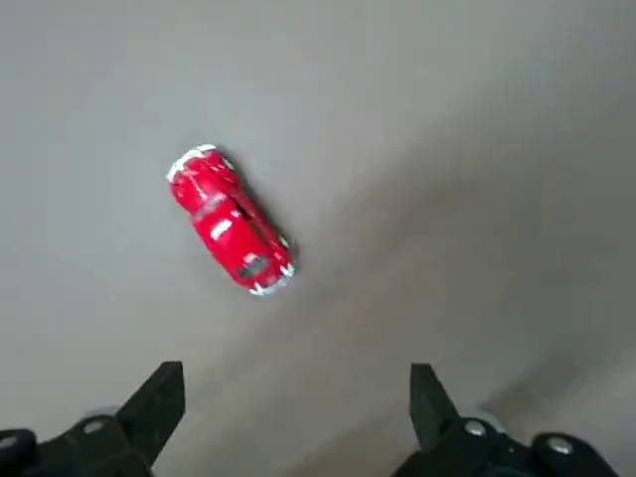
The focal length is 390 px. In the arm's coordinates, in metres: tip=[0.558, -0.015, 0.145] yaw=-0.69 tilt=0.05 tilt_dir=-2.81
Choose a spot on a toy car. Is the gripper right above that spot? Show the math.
Toy car: at (232, 224)
Where the gripper would land: (316, 279)
Gap right in the picture ≈ -0.056 m
Gap up in the picture ≈ 0.044 m
Picture right, in the arm's axes = (cos(yaw), sin(yaw)) = (cos(-0.69), sin(-0.69)) = (0.771, -0.637)
Picture up, in the arm's axes = (-sin(yaw), cos(yaw)) = (0.637, 0.771)
Move = gap right × picture right + gap up × picture up = -0.056 × (0.771, -0.637) + 0.044 × (0.637, 0.771) = (-0.015, 0.070) m
New position = tip + move = (0.558, -0.015) + (-0.015, 0.070) = (0.543, 0.055) m
Distance to move = √((-0.015)² + 0.070²) = 0.072 m
Lined up (within 0.02 m)? 0.072 ≥ 0.02, so no
